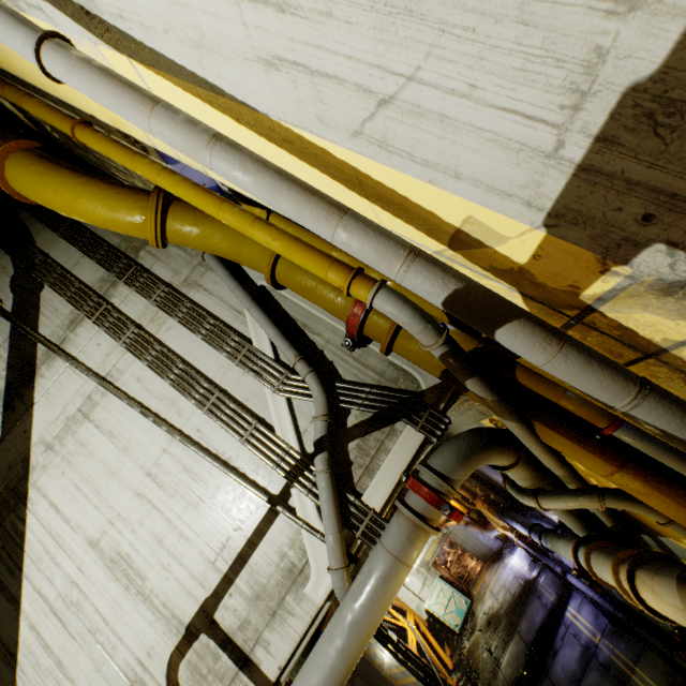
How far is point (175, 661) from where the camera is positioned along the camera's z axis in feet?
15.4

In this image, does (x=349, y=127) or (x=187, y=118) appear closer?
(x=349, y=127)

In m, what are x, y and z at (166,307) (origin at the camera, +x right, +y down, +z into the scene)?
(-3.23, -0.66, 6.28)

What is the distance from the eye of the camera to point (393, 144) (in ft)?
6.40

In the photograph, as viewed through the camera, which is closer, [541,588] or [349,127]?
[349,127]

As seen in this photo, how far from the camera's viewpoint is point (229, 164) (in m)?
2.24

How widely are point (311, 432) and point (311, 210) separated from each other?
3.88 meters

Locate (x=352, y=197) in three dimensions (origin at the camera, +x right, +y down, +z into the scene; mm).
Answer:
(71, -1133, 2676)

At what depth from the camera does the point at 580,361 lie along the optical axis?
1.95 metres

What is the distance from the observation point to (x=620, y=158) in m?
1.33

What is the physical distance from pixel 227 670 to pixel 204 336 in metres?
4.77

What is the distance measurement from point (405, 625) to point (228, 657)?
16.5 m

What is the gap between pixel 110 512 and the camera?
542cm

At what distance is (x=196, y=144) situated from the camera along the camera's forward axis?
2.27 metres

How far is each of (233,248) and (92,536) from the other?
5025 mm

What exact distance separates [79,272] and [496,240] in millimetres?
8010

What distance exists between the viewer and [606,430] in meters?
3.62

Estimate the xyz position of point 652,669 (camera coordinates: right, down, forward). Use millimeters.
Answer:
(7283, 7687, 8078)

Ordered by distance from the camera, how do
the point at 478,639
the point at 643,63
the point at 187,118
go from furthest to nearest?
the point at 478,639 > the point at 187,118 > the point at 643,63

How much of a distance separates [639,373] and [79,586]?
7484mm

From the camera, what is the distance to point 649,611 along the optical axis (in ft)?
11.8

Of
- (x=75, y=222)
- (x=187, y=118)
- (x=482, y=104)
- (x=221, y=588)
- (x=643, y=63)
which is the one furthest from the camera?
(x=75, y=222)

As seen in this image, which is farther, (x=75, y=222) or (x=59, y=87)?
(x=75, y=222)
